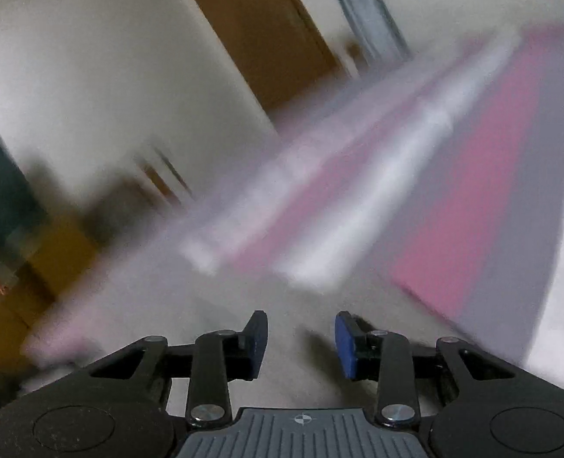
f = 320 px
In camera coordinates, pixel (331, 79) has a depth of five feet.
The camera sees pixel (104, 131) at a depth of six feet.
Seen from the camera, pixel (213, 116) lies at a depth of seven feet.
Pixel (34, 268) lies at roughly four feet from the camera.
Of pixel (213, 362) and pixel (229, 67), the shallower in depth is pixel (213, 362).
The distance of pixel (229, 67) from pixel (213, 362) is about eight feet.
